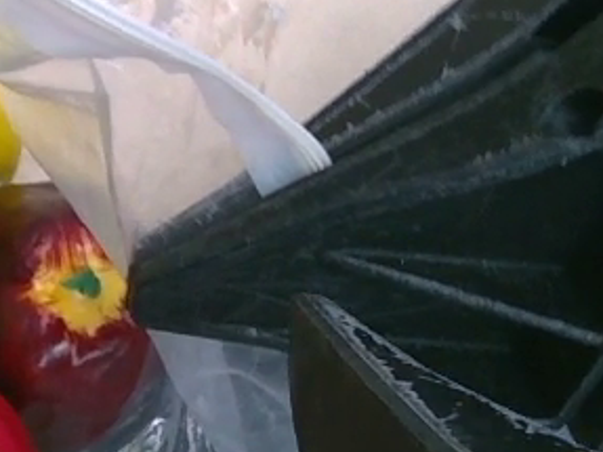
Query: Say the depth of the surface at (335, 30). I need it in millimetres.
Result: It's 516 mm away.
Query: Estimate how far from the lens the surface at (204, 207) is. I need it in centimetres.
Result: The camera is 16 cm from the surface at (204, 207).
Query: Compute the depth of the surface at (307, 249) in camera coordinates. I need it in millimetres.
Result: Maybe 158 mm.
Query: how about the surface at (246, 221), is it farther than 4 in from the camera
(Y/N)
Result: Y
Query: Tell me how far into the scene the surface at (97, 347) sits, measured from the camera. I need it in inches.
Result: Roughly 8 in from the viewpoint.
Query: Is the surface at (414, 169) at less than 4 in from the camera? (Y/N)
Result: N
